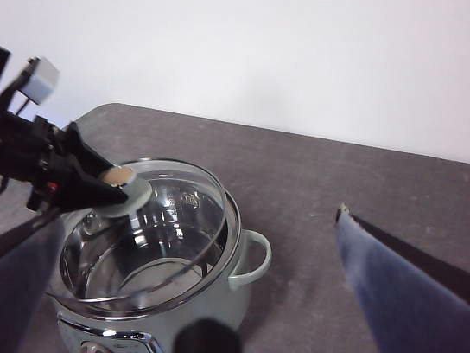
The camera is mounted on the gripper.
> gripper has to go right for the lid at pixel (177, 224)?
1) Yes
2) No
2
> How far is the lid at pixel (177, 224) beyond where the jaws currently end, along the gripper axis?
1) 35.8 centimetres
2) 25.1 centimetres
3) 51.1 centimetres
1
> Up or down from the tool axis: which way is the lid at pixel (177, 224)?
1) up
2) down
2
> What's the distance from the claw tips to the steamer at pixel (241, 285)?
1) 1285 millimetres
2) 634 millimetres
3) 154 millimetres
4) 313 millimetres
4
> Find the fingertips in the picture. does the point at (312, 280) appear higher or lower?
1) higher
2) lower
2
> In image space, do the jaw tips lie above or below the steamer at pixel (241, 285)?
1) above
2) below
1
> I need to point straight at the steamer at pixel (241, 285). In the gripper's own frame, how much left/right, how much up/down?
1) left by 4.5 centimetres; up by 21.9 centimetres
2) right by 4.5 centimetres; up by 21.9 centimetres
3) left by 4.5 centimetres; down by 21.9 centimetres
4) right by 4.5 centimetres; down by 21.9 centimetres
4
